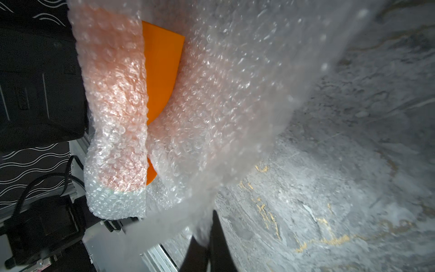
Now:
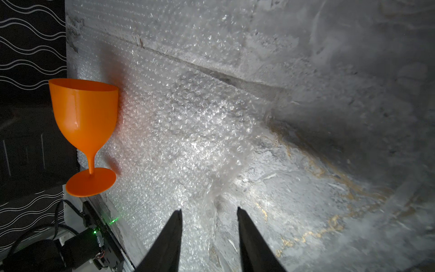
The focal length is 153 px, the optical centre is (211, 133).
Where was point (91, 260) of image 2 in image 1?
[102, 221]
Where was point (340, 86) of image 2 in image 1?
out of view
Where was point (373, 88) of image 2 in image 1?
out of view
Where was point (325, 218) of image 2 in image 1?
out of view
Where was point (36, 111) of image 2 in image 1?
[35, 40]
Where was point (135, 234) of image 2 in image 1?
[155, 197]
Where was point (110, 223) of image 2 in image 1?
hidden
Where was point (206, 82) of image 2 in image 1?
out of view
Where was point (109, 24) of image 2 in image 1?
out of view
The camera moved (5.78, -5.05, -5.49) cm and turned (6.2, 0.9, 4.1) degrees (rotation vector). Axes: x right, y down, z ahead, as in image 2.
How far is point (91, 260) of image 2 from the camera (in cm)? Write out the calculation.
In image 1: (102, 221)
Lens distortion: small, but non-square pixels can throw off triangulation
Depth by eye ≈ 36.8 cm
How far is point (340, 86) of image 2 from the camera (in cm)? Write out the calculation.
In image 1: out of view, so can't triangulate
Depth by eye ≈ 10.6 cm
